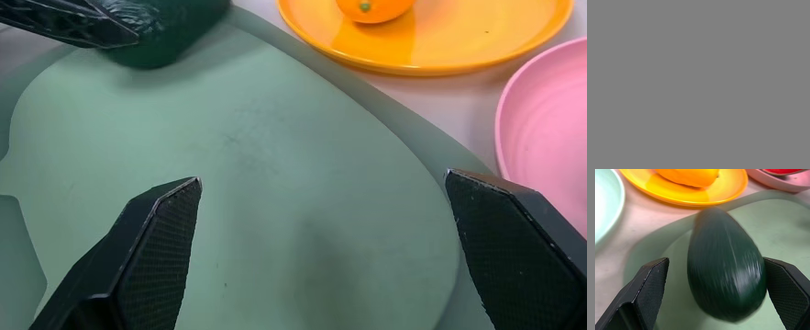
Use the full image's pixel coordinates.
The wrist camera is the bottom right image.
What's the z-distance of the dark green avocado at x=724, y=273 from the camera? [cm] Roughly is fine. 7cm
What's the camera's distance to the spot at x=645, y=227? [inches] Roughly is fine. 6in
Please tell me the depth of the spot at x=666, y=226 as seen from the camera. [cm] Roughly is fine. 16cm
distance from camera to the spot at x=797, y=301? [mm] 62mm
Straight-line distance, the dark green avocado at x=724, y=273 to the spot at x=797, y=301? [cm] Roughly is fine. 4cm
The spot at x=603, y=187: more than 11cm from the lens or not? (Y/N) Y
